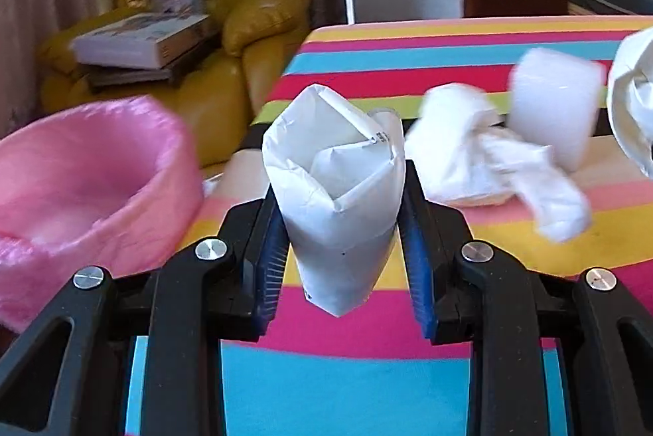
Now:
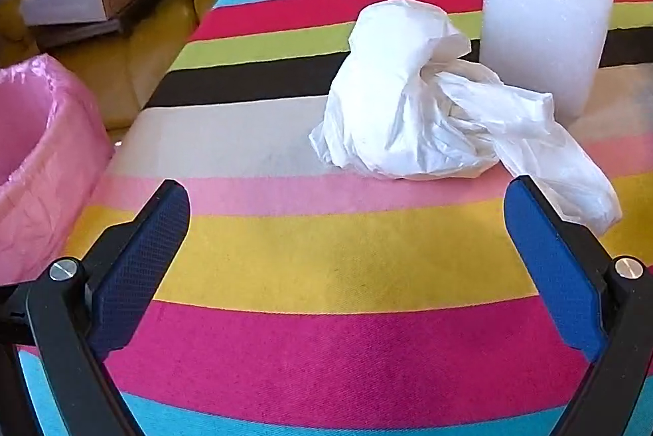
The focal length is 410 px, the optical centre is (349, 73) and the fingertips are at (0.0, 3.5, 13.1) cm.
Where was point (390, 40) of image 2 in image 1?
[450, 113]
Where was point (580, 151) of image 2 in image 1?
[566, 184]
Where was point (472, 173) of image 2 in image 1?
[498, 199]
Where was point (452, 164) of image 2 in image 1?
[485, 191]
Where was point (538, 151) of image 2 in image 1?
[538, 184]
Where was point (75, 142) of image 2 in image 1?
[187, 171]
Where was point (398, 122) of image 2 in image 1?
[452, 164]
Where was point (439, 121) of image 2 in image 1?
[479, 164]
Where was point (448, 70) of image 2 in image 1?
[487, 132]
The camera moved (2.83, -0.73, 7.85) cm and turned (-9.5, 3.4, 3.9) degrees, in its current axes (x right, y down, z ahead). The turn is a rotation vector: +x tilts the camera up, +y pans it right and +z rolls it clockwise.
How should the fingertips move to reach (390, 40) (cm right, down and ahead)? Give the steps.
Same point in image 1: (450, 113)
Lens distortion: too large to triangulate
Estimated depth ≈ 14.6 cm
Right of the camera = (x - centre x) * depth / focal length = (390 - 349) * 14.6 / 410 = 1.5 cm
Down from the camera = (y - centre y) * depth / focal length = (40 - 73) * 14.6 / 410 = -1.2 cm
Offset = (right, down, depth) - fingertips = (1.5, -1.2, 14.6) - (0.0, 3.5, 13.1) = (1.5, -4.7, 1.5) cm
Between the fingers? no
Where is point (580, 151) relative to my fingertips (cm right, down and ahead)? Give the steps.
Same point in image 1: (566, 184)
Lens distortion: too large to triangulate
Estimated depth ≈ 11.9 cm
Right of the camera ≈ 7.7 cm
Down from the camera ≈ 2.6 cm
Offset = (right, down, depth) - fingertips = (7.7, 2.6, 11.9) - (0.0, 3.5, 13.1) = (7.7, -0.9, -1.2) cm
Between the fingers? no
